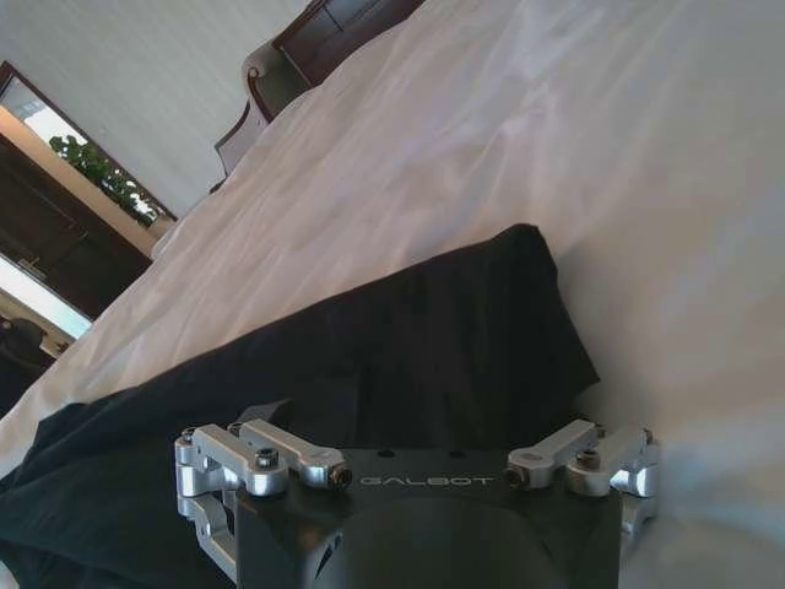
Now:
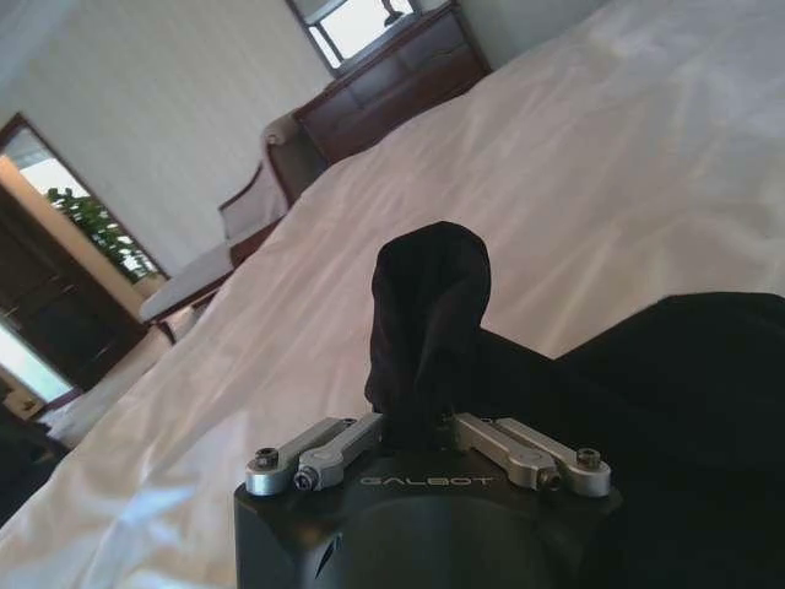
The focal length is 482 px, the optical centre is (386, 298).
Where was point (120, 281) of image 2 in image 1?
[134, 225]
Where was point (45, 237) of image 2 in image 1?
[55, 187]
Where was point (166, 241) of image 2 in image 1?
[169, 183]
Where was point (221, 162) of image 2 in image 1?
[211, 98]
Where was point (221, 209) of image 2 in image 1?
[217, 147]
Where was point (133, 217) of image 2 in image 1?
[134, 161]
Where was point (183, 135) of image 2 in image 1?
[170, 73]
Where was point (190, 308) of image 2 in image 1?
hidden
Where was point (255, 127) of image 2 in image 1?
[240, 59]
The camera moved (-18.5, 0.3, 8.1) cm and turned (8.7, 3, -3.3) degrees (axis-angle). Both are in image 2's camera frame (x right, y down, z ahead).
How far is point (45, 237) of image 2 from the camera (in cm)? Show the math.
In image 1: (55, 187)
Lens distortion: small
Corrected for the turn = (55, 187) rotated by (-8.7, -3, 3.3) degrees = (31, 240)
Parallax in x = 31 - 45 = -14 px
Pixels from centre = 31 - 386 = -355 px
Depth = (focal length * move right - pixels from centre * move ahead) / parallax = (482 * (-18.5) - (-355) * 8.1) / (-14) = (-8917 - (-2875.5)) / (-14) = -6041.5 / (-14) = 431.5 cm
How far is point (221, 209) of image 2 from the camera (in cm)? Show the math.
In image 1: (217, 147)
Lens distortion: small
Corrected for the turn = (217, 147) rotated by (-8.7, -3, 3.3) degrees = (202, 212)
Parallax in x = 202 - 221 = -19 px
Pixels from centre = 202 - 386 = -184 px
Depth = (focal length * move right - pixels from centre * move ahead) / parallax = (482 * (-18.5) - (-184) * 8.1) / (-19) = (-8917 - (-1490.4)) / (-19) = -7426.6 / (-19) = 390.9 cm
